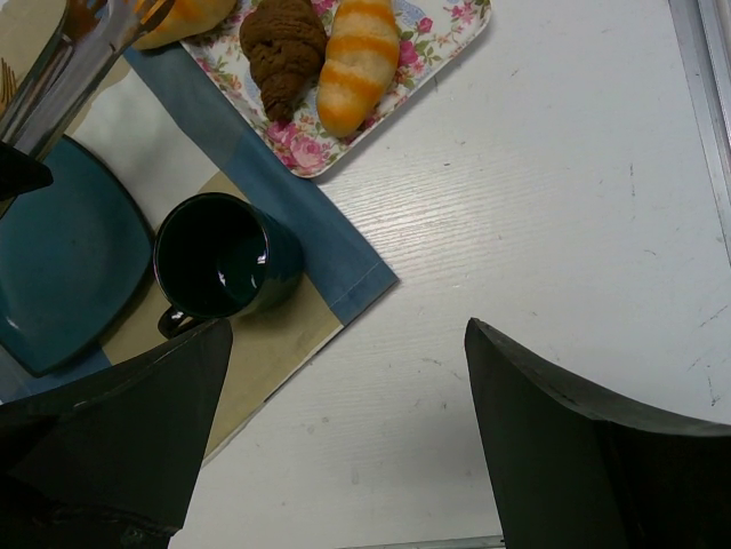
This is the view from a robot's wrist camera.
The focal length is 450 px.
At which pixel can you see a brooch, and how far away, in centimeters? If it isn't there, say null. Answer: null
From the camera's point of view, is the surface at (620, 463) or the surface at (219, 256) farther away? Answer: The surface at (219, 256).
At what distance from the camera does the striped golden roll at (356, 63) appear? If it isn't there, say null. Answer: About 34.8cm.
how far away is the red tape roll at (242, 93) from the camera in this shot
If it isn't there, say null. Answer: null
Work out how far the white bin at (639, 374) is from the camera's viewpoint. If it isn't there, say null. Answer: null
